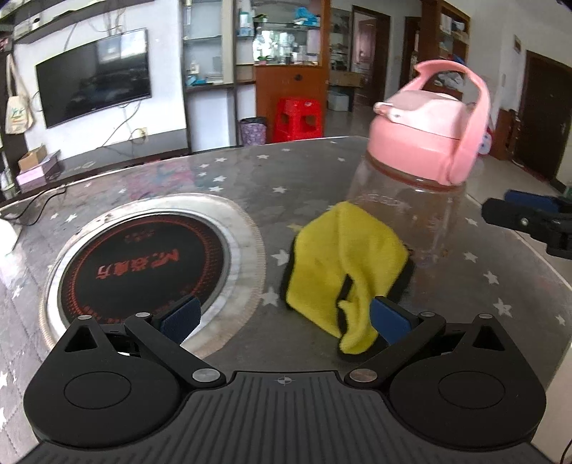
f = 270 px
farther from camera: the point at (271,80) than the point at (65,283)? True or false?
True

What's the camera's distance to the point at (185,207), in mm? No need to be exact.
About 390 mm

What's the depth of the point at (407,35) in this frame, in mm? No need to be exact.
About 3259 mm

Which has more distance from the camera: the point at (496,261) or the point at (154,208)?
The point at (154,208)

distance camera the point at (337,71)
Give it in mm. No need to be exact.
About 3766 mm

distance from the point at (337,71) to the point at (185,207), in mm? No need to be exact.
About 4434 mm

